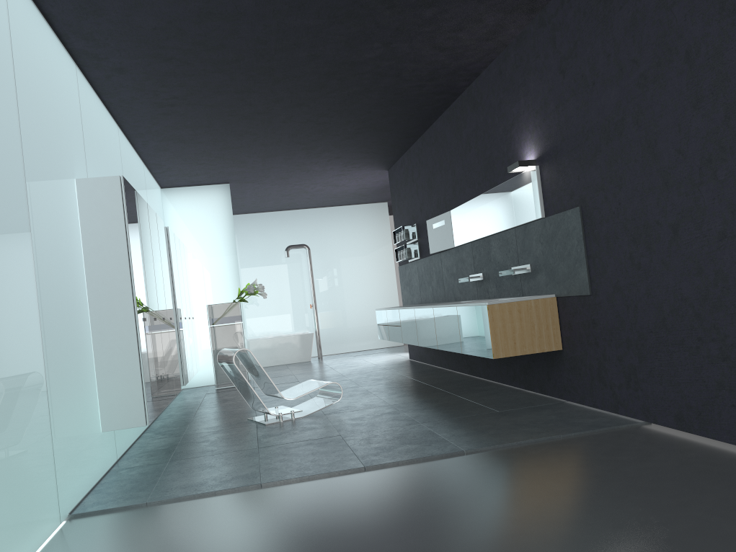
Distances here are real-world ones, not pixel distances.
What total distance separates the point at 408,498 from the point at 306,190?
10628mm

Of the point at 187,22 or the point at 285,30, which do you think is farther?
the point at 285,30

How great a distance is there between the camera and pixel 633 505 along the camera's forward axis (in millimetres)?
3371

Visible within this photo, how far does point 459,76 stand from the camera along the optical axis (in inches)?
305

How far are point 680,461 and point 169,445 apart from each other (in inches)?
184

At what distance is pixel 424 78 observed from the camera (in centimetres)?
764

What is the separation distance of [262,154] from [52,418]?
6796mm

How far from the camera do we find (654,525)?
307 centimetres

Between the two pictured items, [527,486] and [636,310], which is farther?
[636,310]

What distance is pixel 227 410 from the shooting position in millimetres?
8479

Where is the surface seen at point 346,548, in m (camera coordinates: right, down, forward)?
(-0.11, 1.39, 3.23)

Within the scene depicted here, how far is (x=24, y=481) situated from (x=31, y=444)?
0.24 m

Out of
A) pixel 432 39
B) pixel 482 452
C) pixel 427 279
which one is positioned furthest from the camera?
pixel 427 279

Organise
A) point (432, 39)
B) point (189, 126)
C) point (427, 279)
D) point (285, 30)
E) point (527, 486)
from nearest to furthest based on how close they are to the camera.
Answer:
1. point (527, 486)
2. point (285, 30)
3. point (432, 39)
4. point (189, 126)
5. point (427, 279)

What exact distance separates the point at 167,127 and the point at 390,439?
525 centimetres

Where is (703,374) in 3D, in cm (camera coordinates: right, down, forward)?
(232, 68, 442)

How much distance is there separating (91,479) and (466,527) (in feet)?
10.5

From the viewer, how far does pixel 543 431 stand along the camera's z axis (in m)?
5.22

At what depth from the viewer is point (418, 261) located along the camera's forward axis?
1122 cm

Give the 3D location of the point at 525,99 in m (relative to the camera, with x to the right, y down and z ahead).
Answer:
(1.62, -1.82, 6.65)

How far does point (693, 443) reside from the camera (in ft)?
14.5

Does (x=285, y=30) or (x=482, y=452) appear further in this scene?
(x=285, y=30)

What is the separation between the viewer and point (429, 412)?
6.64 meters
